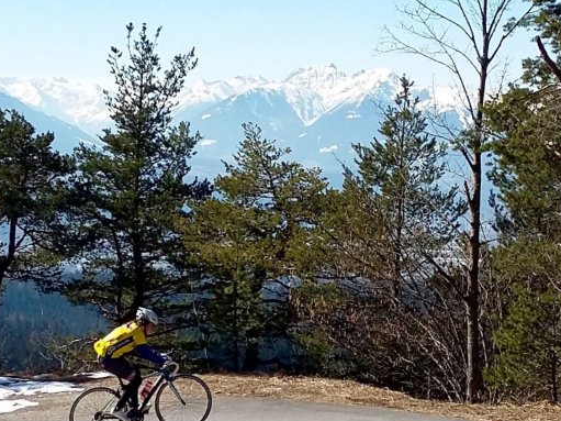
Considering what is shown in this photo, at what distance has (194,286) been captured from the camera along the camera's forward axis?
90.9 ft

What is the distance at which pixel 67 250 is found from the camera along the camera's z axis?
1023 inches

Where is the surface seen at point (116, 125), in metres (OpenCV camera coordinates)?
(-5.52, -2.84, 27.81)

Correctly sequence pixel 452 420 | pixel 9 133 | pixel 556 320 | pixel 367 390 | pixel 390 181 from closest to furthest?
pixel 452 420, pixel 367 390, pixel 556 320, pixel 390 181, pixel 9 133

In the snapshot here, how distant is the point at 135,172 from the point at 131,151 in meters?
0.85

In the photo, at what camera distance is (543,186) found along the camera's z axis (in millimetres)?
15159

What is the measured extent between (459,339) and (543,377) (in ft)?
7.01

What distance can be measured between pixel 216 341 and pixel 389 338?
24.9ft

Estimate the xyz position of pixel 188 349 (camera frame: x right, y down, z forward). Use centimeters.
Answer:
(-299, 450, 2633)

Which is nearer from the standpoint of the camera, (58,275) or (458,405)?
(458,405)

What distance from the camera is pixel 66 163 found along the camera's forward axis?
1050 inches

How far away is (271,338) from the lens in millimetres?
25649

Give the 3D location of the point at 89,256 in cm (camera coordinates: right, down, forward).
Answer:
(-634, 155, 2715)

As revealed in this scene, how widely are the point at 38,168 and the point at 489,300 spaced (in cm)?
1488

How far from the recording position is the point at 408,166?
2181cm

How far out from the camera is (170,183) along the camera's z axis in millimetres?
26483

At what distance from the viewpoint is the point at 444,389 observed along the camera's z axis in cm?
1897

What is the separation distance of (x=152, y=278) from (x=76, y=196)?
3815 mm

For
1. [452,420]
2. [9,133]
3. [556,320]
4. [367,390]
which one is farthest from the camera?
[9,133]

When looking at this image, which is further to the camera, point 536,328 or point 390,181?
point 390,181

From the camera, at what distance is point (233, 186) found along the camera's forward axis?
78.3 feet

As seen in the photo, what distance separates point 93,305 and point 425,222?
14092 millimetres

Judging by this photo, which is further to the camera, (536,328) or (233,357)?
(233,357)
